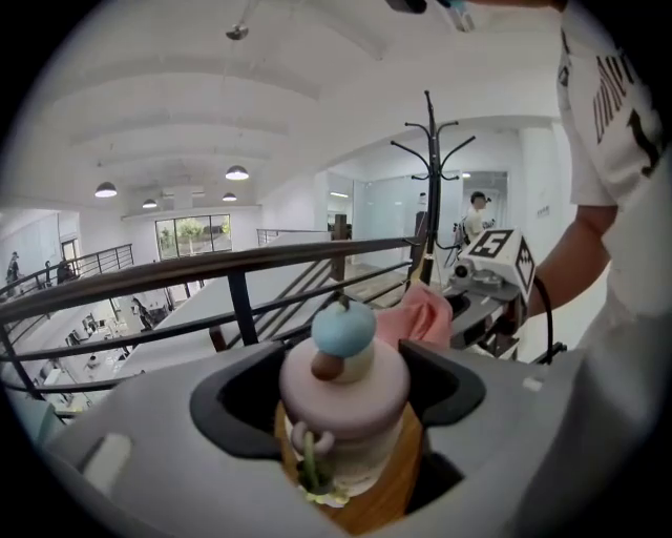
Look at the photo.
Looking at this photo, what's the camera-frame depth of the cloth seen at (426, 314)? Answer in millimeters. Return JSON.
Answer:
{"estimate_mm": 135}
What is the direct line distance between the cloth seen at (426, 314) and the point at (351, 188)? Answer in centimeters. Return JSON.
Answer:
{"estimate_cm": 449.4}
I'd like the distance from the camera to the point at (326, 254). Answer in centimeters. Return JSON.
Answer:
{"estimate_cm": 71.0}
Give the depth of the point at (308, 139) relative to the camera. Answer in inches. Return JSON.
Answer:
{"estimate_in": 101.7}
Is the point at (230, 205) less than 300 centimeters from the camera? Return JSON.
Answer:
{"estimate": false}
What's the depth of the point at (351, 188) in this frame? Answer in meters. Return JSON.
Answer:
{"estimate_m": 4.061}
